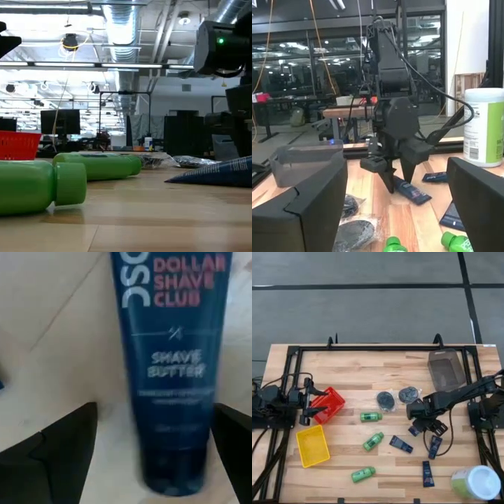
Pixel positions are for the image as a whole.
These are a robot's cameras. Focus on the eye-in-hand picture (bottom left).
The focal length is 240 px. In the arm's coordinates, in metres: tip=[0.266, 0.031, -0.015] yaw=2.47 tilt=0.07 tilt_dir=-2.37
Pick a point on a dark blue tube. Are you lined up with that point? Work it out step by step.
Dark blue tube: pixel (170, 363)
Spot straight below the gripper: (154, 411)
Offset right in the picture: about 0.003 m
Offset up in the picture: about 0.027 m
Picture right, in the arm's axes = (cos(yaw), sin(yaw)) = (cos(2.47), sin(2.47)) = (-0.783, 0.622)
Picture up, in the arm's axes = (-sin(yaw), cos(yaw)) = (-0.622, -0.783)
Move = offset right * picture right + offset up * picture up = 0.003 * (-0.783, 0.622) + 0.027 * (-0.622, -0.783) = (-0.019, -0.019) m
Target = tip + move = (0.266, 0.031) + (-0.019, -0.019) = (0.247, 0.012) m
Length of the move = sqrt((-0.019)^2 + (-0.019)^2) = 0.027 m
Lined up (within 0.02 m)? 0.027 >= 0.02, so no
